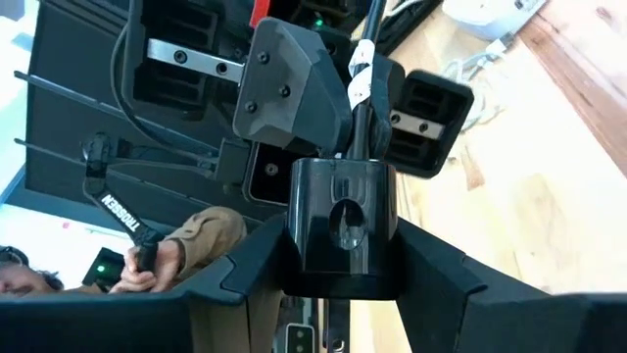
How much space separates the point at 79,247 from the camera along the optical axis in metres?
2.325

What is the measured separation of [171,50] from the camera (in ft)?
0.509

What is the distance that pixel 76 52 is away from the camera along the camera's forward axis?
142.7cm

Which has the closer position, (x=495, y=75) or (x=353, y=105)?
(x=353, y=105)

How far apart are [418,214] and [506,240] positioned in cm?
11.0

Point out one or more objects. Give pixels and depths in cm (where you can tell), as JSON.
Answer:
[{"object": "black charger block", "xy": [342, 227], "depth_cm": 8.8}, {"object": "white tag", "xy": [360, 60]}]

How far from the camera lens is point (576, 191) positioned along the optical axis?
25.1cm

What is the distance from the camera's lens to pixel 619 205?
0.225 metres

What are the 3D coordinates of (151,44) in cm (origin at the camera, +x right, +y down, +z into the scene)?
(-7.8, -6.3, 15.3)

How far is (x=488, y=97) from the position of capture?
0.353 meters

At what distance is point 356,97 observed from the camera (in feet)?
0.390

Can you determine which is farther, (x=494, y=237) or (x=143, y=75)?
(x=494, y=237)

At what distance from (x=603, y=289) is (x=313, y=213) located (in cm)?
24.8

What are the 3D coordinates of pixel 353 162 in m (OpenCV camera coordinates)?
(0.012, -0.004, 0.091)

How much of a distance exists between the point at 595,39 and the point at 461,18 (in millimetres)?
135

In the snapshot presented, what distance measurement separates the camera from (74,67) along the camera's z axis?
1462 millimetres

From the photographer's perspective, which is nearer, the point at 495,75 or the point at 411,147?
the point at 411,147

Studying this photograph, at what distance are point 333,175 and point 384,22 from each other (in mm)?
561
